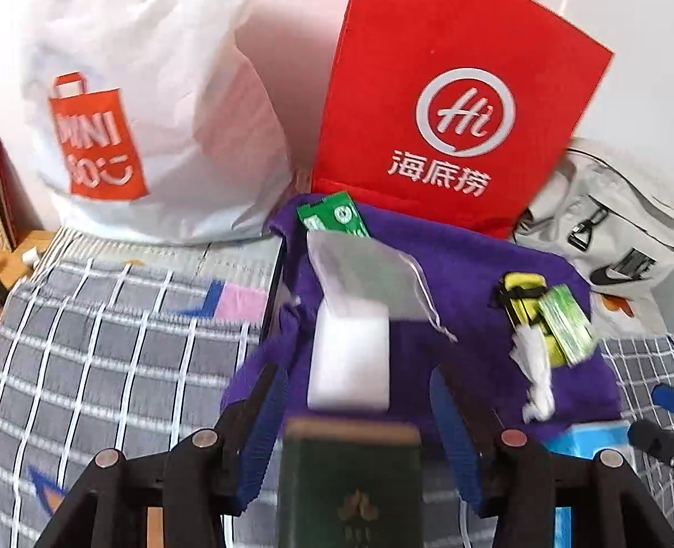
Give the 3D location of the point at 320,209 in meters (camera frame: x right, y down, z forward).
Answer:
(-0.016, -0.060, 0.319)

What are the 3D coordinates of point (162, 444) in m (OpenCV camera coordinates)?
(-0.123, 0.117, 0.197)

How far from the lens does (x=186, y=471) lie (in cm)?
6.3

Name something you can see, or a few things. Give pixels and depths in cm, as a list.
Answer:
- white plastic bag (151, 91): 15.8 cm
- green sachet (334, 217): 31.7 cm
- blurred dark green booklet (351, 518): 14.4 cm
- purple towel (455, 288): 33.1 cm
- checked bed cover (100, 344): 22.6 cm

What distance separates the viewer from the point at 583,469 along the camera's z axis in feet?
0.196

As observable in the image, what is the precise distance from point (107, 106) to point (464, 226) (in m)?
0.337

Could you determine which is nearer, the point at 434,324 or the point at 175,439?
the point at 175,439

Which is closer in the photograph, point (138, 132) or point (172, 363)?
point (138, 132)

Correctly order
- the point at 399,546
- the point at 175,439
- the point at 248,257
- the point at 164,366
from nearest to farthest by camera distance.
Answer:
the point at 399,546, the point at 175,439, the point at 164,366, the point at 248,257

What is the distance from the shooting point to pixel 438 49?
0.211 meters

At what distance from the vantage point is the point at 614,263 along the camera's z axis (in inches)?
13.32

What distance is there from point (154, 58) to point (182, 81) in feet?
0.076

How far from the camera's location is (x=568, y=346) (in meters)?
0.269

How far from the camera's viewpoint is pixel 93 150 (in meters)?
0.182

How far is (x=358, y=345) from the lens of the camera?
0.756 ft

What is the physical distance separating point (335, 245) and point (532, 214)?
24.2 cm

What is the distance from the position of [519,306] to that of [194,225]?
316mm

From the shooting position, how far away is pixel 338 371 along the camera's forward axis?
215 mm
